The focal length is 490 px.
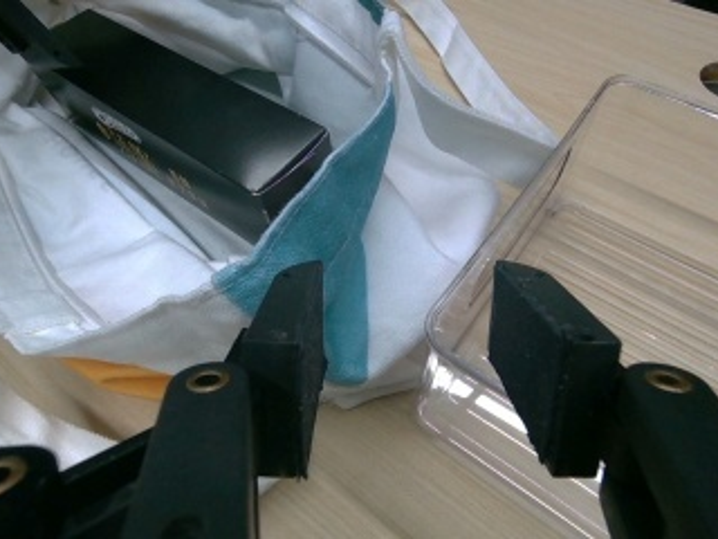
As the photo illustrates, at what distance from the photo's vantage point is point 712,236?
0.252m

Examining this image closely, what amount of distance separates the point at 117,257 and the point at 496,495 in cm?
19.1

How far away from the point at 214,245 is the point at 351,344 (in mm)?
126

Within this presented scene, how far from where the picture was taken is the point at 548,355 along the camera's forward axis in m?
0.076

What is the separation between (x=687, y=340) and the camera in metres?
0.218

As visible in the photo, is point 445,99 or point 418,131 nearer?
point 445,99

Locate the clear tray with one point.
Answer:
(676, 245)

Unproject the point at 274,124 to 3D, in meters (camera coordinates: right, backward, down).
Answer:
(-0.038, -0.223, -0.066)

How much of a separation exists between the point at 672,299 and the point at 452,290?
5.83 inches

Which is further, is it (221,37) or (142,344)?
(221,37)

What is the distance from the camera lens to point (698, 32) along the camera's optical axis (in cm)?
36.1

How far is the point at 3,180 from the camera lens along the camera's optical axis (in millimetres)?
252

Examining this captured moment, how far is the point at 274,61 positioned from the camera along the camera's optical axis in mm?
284

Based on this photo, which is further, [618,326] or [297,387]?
[618,326]

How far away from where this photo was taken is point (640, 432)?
62 mm

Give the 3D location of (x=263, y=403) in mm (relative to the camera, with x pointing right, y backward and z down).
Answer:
(-14, -74, 20)

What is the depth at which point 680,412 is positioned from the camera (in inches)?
2.44

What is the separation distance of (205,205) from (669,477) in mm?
235
